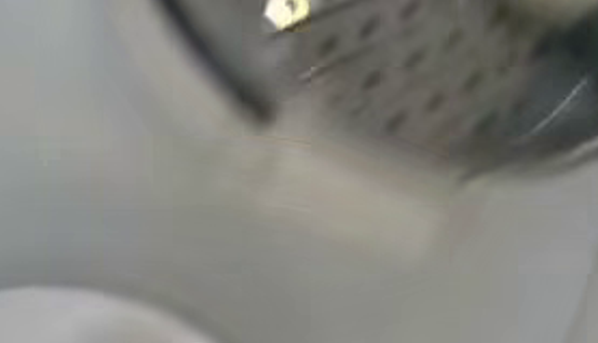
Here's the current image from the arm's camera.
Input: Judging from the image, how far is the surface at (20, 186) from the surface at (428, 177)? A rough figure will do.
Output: Approximately 0.25 metres
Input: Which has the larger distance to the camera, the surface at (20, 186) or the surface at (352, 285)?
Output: The surface at (352, 285)
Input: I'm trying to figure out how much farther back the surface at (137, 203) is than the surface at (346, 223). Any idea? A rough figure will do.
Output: Approximately 0.16 metres
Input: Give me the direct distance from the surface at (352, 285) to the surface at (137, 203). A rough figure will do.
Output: Approximately 0.16 metres
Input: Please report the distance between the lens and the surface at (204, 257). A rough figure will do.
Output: Approximately 0.46 metres
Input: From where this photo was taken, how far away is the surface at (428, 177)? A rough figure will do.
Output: Approximately 0.29 metres
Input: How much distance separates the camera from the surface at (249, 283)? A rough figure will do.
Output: Approximately 0.47 metres
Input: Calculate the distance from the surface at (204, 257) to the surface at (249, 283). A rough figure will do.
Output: Approximately 0.04 metres
